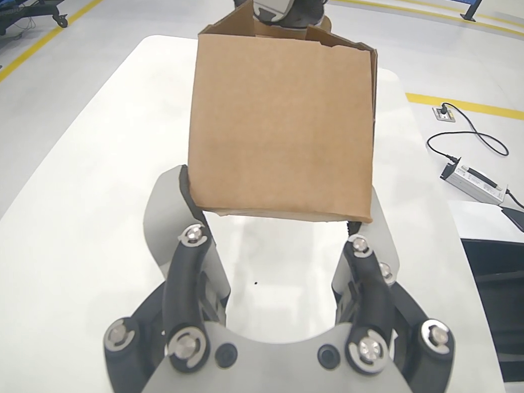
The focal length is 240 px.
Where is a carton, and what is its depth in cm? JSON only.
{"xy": [281, 123], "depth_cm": 10.5}
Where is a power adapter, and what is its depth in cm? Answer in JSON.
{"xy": [474, 178], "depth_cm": 109.0}
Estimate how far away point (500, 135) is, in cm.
139.1
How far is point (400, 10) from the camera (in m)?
2.37
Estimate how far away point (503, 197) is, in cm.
104.3
